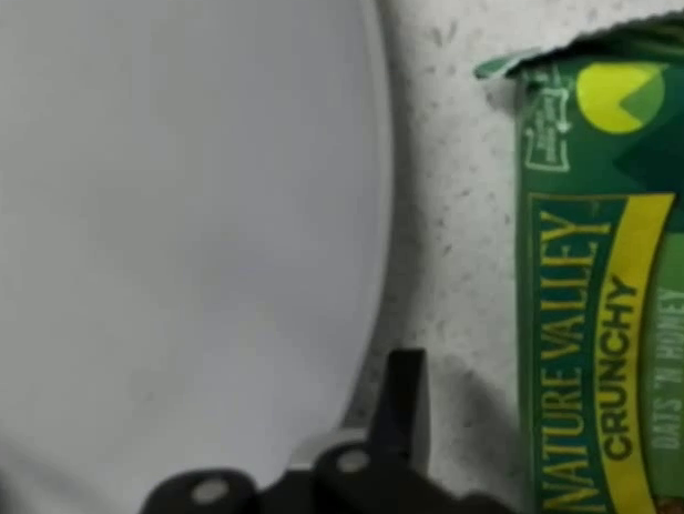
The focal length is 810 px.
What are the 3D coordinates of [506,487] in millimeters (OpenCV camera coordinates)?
(37, 52, 178)

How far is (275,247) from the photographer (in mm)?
172

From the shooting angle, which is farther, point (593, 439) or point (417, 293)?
point (417, 293)

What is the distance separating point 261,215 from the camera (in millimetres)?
171

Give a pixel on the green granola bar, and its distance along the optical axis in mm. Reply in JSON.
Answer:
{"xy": [632, 318], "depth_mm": 138}

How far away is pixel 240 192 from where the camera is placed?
171 mm

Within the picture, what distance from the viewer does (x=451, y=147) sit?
159 millimetres

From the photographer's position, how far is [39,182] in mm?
180

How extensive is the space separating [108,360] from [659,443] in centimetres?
11.9

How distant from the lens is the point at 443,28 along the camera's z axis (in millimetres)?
153

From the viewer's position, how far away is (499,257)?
0.163 meters

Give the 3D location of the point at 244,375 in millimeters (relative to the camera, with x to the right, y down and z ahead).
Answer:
(-21, 26, 183)

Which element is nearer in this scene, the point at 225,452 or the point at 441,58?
the point at 441,58

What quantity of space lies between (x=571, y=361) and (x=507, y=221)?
3.3 centimetres

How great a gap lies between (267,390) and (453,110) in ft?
0.241

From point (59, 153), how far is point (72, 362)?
0.046 m

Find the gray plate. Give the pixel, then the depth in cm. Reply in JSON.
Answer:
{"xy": [165, 171], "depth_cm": 17.3}

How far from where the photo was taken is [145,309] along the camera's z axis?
18.3 centimetres

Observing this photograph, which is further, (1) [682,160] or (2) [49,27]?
(2) [49,27]
